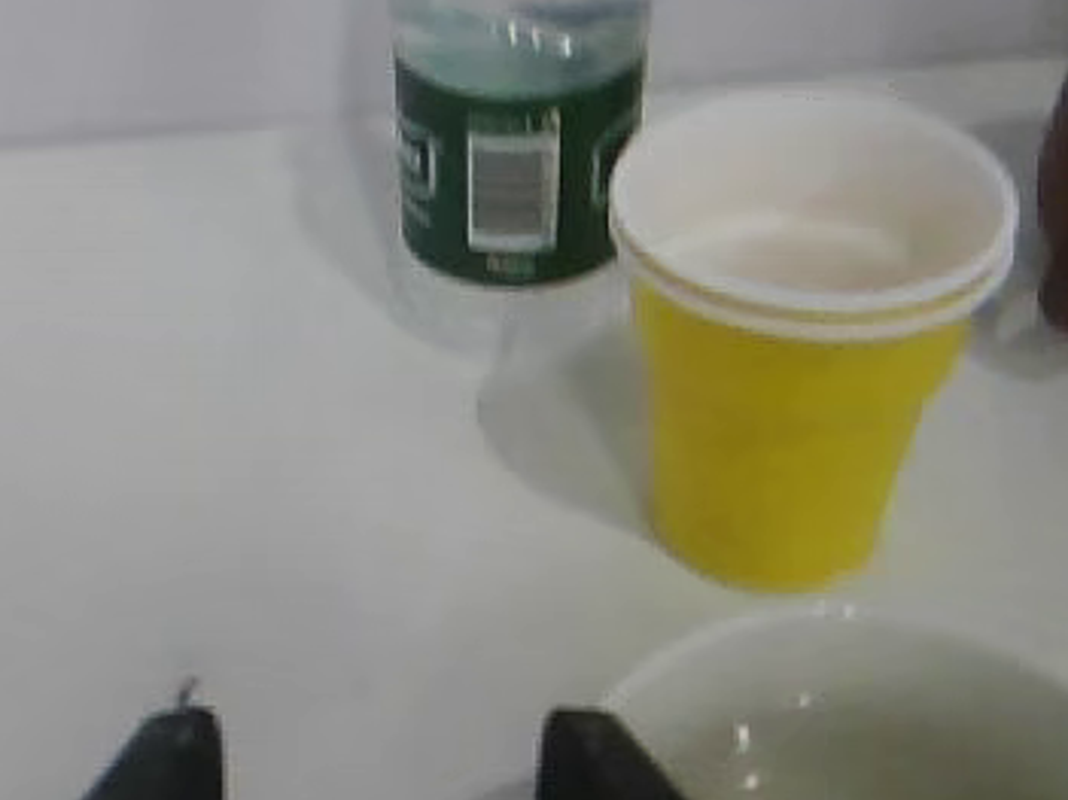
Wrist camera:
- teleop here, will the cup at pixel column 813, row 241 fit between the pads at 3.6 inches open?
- yes
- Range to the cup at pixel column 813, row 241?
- 30.7 centimetres
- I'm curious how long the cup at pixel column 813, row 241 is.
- 10.0 centimetres
